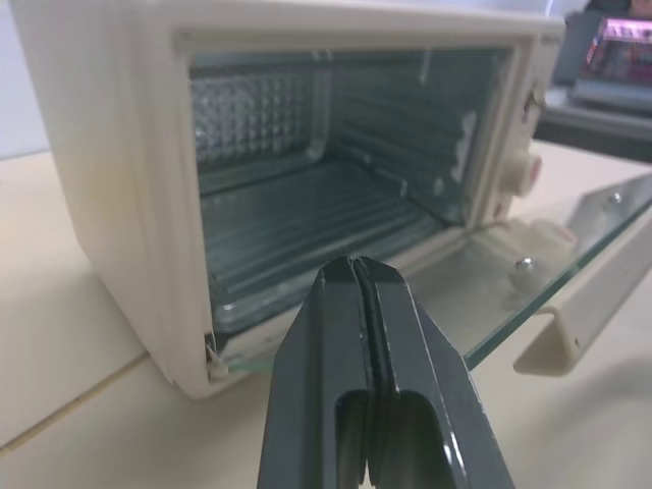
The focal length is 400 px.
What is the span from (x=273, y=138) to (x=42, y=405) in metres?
0.299

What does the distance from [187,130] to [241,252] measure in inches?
6.55

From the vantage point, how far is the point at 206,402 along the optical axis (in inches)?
8.07

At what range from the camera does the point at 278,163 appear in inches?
16.28

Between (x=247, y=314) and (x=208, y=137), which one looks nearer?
(x=247, y=314)

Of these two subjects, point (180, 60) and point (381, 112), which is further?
point (381, 112)

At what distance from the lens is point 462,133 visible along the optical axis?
0.320 m

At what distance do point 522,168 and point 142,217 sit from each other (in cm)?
28.9

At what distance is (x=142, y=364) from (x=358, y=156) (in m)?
0.285

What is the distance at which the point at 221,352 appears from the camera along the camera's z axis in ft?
0.612

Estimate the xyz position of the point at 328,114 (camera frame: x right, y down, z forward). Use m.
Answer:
(0.002, -0.141, 0.430)

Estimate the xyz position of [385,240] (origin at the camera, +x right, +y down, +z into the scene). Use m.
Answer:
(0.045, -0.004, 0.309)

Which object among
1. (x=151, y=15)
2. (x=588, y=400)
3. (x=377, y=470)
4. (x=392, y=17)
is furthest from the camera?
(x=588, y=400)

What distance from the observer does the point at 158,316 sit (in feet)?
0.603

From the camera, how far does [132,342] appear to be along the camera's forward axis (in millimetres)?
239

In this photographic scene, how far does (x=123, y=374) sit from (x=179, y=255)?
0.113m

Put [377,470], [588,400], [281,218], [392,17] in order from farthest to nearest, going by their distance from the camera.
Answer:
[281,218], [588,400], [392,17], [377,470]

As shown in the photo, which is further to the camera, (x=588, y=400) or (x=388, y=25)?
(x=588, y=400)

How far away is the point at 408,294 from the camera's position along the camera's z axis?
0.247 feet

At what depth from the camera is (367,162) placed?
0.409 meters

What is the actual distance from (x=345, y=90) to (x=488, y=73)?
0.158m

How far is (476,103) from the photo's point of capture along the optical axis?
0.301 m

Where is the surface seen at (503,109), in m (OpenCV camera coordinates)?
(0.128, -0.098, 0.287)
